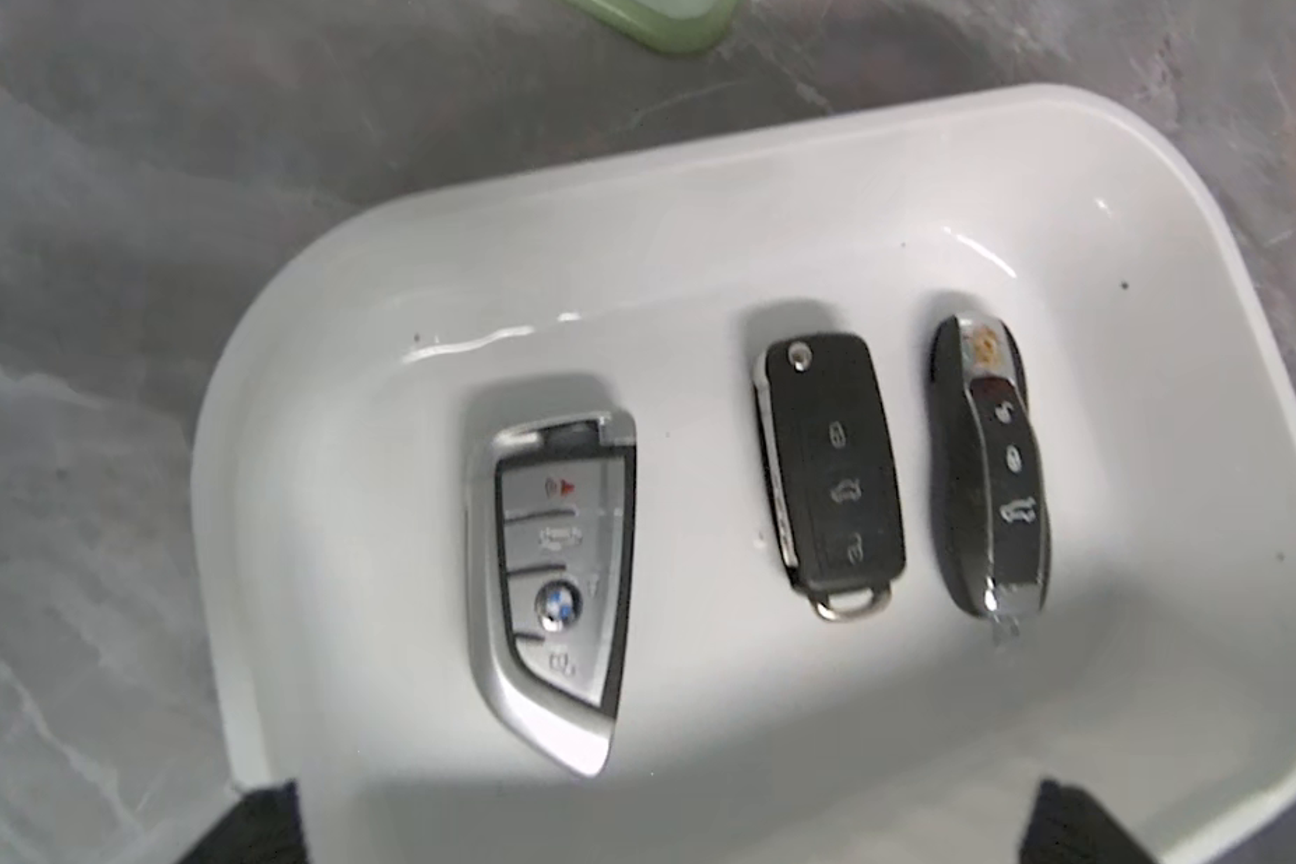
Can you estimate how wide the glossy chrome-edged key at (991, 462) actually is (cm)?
I'd put it at 2.8 cm.
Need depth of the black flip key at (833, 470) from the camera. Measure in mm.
Its depth is about 238 mm.
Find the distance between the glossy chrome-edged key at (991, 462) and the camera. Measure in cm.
That's 25.0 cm.
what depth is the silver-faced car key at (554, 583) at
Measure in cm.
Close to 21.5 cm.
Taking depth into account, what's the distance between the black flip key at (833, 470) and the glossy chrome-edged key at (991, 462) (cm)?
The distance is about 4.6 cm.
